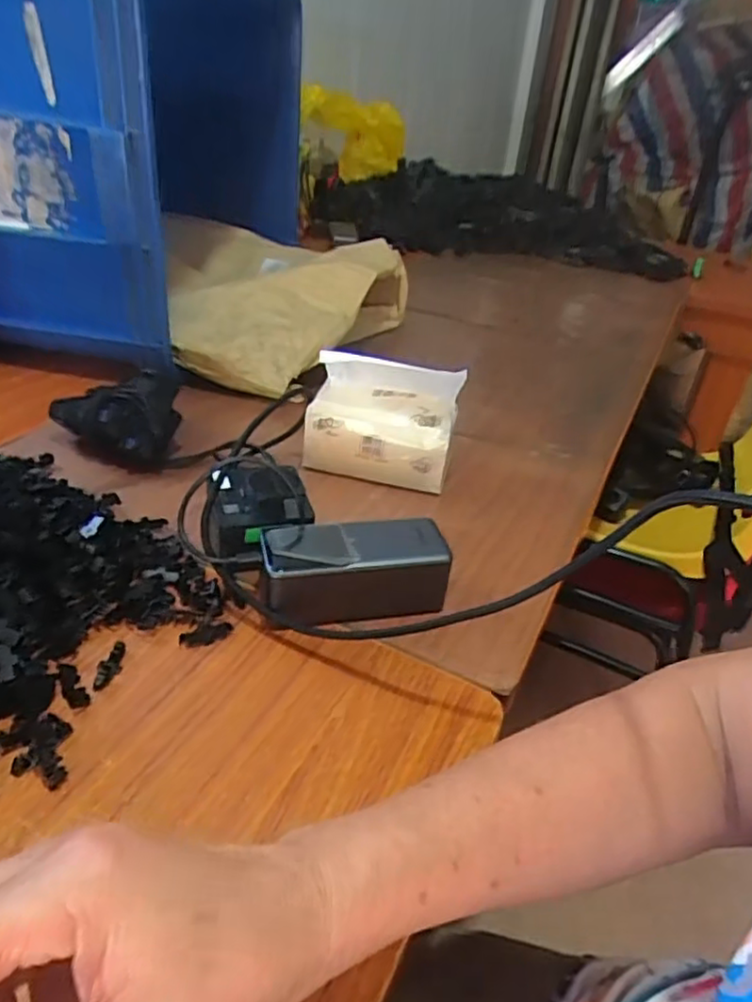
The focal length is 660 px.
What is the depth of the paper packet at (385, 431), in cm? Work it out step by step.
Endpoints: (307, 407), (451, 436)
Real size ≈ 13.5 cm
Size in pixels = √((451 − 307)² + (436 − 407)²) = 147 px
Depth = focal length × real size ÷ size in pixels = 660 × 13.5 ÷ 147 = 60.6 cm
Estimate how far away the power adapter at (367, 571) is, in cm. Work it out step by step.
Endpoints: (260, 579), (451, 566)
Real size ≈ 13.6 cm
Size in pixels = √((451 − 260)² + (579 − 566)²) = 191 px
Depth = focal length × real size ÷ size in pixels = 660 × 13.6 ÷ 191 = 47.0 cm
